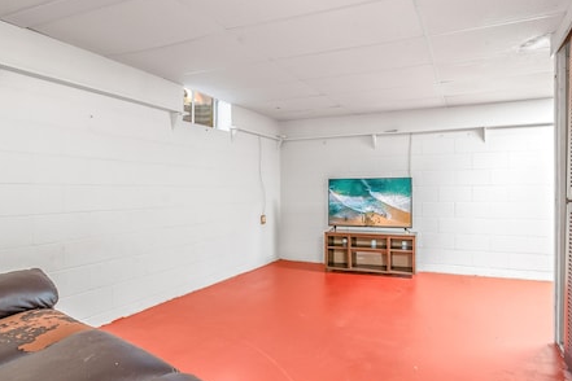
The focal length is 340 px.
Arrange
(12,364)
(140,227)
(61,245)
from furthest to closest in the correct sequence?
(140,227), (61,245), (12,364)

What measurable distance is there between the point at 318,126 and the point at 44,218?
12.5 feet

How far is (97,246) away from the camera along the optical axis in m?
3.29

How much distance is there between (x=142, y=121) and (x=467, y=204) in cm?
421

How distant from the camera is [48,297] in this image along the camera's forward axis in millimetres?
2249

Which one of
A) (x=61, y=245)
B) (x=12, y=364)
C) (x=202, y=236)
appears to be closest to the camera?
(x=12, y=364)

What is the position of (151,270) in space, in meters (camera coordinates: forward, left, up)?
(3.74, 1.36, -0.83)

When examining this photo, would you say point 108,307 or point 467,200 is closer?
point 108,307

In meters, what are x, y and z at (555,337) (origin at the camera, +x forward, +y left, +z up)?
(2.39, -2.11, -1.15)

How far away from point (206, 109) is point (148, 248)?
1.91m

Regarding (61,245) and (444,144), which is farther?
(444,144)

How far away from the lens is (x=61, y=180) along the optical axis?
3073 millimetres

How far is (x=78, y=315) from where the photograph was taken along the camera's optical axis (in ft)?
10.2

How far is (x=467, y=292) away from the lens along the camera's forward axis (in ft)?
12.4

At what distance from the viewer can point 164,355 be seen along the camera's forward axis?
2.58 metres

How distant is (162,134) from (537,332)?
161 inches

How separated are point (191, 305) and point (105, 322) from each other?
0.76m

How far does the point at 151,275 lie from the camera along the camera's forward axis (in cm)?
374

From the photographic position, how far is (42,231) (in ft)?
9.62

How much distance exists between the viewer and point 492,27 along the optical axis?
239 cm

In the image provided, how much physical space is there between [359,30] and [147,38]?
164 cm

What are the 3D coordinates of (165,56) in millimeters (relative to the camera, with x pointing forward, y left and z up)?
(3219, 1028, 1177)

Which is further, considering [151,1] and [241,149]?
[241,149]
